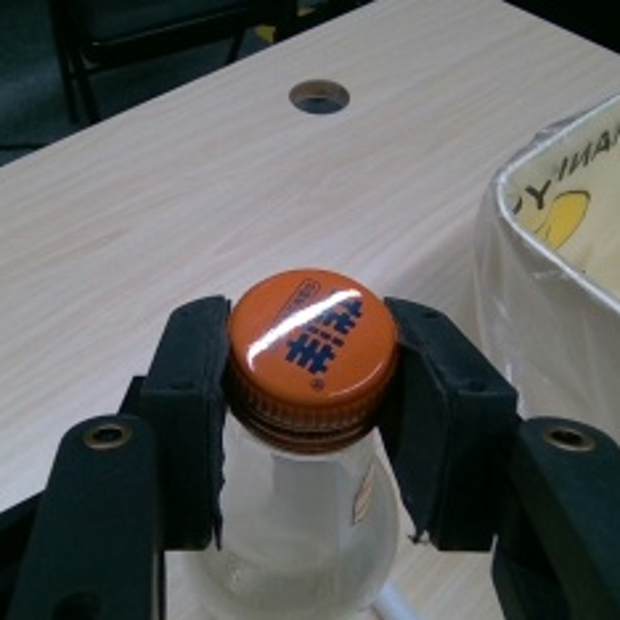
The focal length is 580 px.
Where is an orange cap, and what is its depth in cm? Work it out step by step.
Position in the image: (313, 329)
Edge pixels: (312, 271), (312, 451)
Span in pixels = 451 - 271 = 180 px
Real span ~ 3.1 cm
Depth = focal length * real span / span in pixels = 580 * 3.1 / 180 = 10.0 cm
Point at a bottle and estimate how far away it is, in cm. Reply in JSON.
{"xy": [292, 576], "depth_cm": 13.3}
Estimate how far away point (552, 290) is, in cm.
17.9
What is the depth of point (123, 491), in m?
0.061
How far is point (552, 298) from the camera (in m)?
0.179
